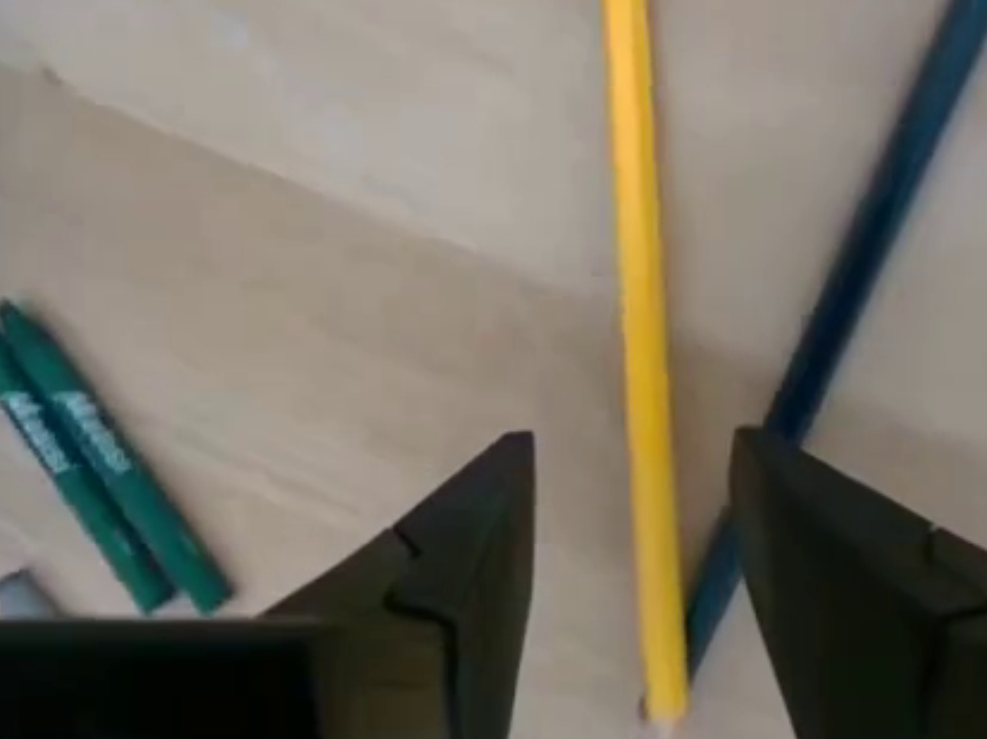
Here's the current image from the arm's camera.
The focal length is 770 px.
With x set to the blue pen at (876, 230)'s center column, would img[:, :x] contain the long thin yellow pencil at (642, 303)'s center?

yes

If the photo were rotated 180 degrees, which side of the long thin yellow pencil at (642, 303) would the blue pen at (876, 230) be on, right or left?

left

